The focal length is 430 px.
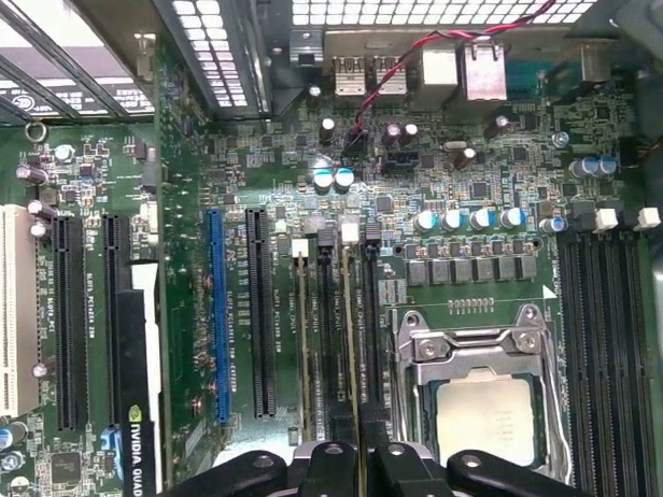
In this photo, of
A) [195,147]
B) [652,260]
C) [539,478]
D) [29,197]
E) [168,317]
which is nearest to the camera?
[539,478]

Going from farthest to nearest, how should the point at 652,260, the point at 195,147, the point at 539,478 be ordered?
1. the point at 652,260
2. the point at 195,147
3. the point at 539,478

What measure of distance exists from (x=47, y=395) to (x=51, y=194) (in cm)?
8.7

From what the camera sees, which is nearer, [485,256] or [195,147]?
[195,147]

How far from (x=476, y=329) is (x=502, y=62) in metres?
0.114

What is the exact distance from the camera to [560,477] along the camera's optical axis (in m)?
0.188

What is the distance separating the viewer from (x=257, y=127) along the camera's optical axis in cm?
19.6

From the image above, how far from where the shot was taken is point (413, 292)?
19.4 cm

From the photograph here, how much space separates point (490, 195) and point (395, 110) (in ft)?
0.195

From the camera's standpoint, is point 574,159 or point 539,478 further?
point 574,159

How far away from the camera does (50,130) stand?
0.619 ft

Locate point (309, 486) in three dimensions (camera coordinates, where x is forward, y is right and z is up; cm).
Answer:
(9.5, -0.5, -5.4)

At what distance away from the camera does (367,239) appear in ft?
0.577

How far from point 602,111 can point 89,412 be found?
0.905 ft

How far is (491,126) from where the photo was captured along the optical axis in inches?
7.76

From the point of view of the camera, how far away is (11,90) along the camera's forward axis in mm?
159

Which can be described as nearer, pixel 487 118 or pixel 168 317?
pixel 168 317

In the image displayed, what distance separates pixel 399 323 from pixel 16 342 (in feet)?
0.522

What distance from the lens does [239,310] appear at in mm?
189

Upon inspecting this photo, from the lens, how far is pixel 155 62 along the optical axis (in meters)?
0.123

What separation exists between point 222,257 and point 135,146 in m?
0.064

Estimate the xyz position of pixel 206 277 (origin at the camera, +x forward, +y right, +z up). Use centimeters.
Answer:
(16.6, -4.9, -1.1)

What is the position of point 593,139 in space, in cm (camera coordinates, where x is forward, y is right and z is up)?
(20.6, 12.7, 5.3)
